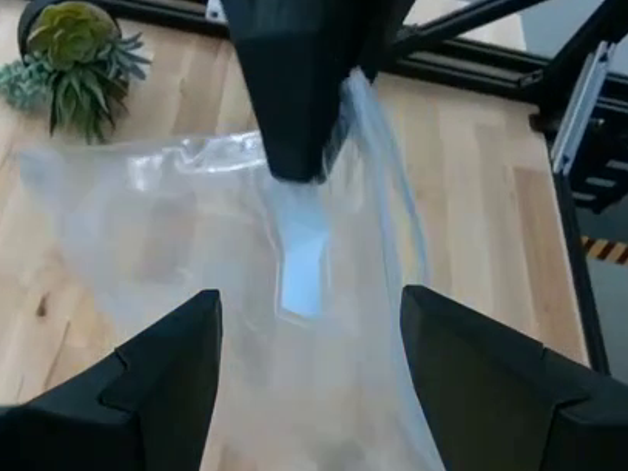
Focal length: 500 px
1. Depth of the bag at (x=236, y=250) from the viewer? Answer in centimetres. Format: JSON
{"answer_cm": 48.0}
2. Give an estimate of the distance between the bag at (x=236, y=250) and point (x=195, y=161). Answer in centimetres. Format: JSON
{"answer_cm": 11.0}
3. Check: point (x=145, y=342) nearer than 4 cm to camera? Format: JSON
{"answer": false}
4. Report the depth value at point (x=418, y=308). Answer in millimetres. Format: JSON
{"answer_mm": 96}
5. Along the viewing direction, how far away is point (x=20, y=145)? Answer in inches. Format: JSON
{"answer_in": 18.8}
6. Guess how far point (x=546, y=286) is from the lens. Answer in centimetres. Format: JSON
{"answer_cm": 55.0}
